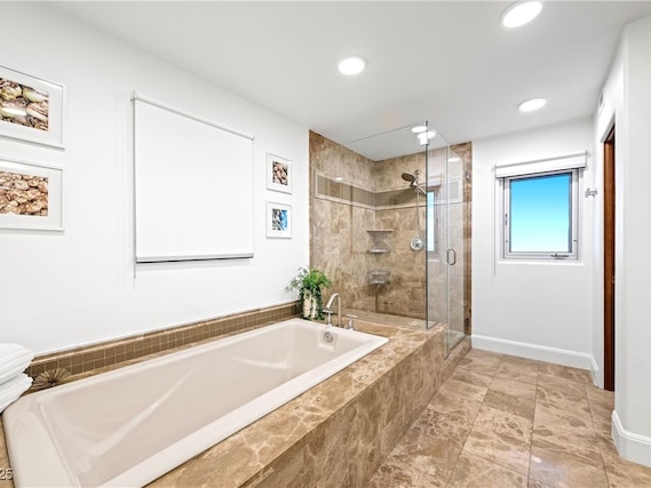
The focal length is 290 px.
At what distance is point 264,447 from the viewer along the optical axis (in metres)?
0.97

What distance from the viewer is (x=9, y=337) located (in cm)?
127

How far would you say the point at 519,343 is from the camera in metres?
3.16

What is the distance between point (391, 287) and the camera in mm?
3215

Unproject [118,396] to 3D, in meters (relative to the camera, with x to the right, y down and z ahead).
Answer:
(-1.04, 0.77, 1.42)

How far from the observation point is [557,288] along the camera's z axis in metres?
2.95

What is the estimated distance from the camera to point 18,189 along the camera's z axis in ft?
4.23

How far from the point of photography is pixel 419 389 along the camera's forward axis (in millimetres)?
2063

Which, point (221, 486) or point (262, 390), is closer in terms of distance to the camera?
point (221, 486)

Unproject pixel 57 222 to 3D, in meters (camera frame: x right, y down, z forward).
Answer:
(-1.33, -0.11, 1.39)

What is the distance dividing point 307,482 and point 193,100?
2.25 meters

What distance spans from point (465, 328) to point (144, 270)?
330 cm

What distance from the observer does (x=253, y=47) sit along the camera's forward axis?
5.63 feet

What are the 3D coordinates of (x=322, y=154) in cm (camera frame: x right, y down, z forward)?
(-4, -96, 314)

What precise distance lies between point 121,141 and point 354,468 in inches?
82.7

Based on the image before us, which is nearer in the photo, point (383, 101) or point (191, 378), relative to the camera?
point (191, 378)

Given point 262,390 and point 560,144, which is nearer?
point 262,390

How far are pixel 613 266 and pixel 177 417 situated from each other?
3242mm

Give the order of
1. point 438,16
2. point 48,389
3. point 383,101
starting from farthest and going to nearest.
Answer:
point 383,101 > point 438,16 > point 48,389

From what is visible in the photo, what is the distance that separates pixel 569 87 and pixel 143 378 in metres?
3.44

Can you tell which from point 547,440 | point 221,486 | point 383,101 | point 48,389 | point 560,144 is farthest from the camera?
point 560,144

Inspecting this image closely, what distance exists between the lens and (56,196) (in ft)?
4.57

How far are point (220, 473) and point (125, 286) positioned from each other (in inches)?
48.7
